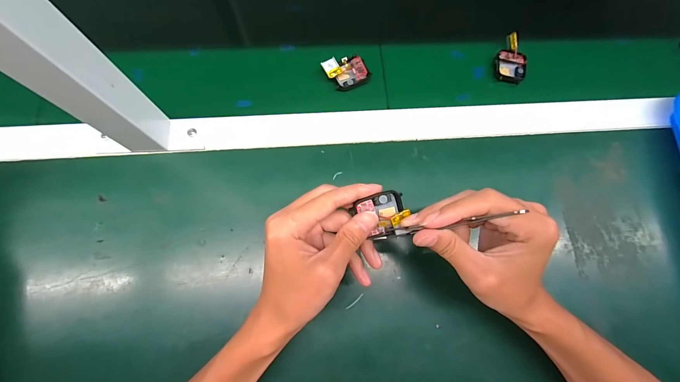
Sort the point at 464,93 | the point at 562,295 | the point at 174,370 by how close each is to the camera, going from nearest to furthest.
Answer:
1. the point at 174,370
2. the point at 562,295
3. the point at 464,93

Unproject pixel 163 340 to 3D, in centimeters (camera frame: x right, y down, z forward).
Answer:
(-17.3, 14.6, 30.3)

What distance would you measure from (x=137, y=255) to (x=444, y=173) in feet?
1.14

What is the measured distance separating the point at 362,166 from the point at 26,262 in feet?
1.19

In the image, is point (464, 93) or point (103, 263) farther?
point (464, 93)

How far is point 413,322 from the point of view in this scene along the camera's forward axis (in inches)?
12.67

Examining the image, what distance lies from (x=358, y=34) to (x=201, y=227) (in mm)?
1006

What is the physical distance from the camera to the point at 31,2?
18.7cm

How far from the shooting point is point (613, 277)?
0.35 meters

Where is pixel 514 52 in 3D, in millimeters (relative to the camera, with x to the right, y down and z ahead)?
(224, -177, 397)

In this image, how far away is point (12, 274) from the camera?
1.028 feet

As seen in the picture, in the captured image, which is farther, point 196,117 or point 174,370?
point 196,117

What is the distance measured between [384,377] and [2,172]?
0.45 metres

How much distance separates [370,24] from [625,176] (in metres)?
0.95

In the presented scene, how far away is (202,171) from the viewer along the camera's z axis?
34.8 cm

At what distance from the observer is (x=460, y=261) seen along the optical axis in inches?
9.43

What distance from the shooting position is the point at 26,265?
0.32 m

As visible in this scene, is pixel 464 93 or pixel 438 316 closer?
pixel 438 316

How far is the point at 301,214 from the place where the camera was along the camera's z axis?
24.2 centimetres

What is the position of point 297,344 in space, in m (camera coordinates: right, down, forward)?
(-0.042, 0.153, 0.307)

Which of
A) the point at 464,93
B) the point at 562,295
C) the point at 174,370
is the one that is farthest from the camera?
the point at 464,93

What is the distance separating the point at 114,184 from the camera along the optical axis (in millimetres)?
340

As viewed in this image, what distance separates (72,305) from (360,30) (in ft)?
3.62
